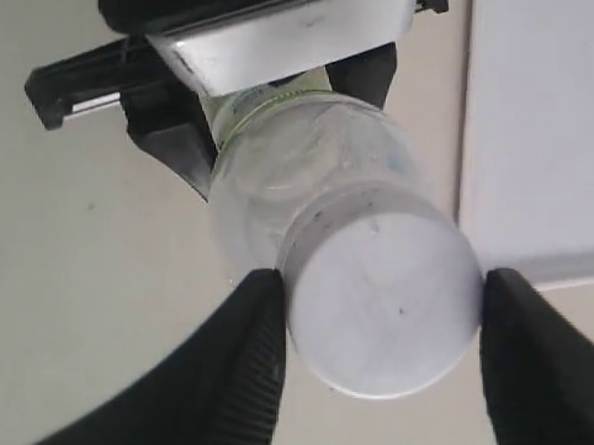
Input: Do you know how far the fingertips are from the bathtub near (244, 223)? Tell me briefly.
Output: I'd need a view that shows the bathtub, and this one doesn't.
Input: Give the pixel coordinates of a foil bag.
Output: I can't answer that: there isn't a foil bag in the photo.
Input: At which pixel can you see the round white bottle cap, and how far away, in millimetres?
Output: (382, 306), 99 mm
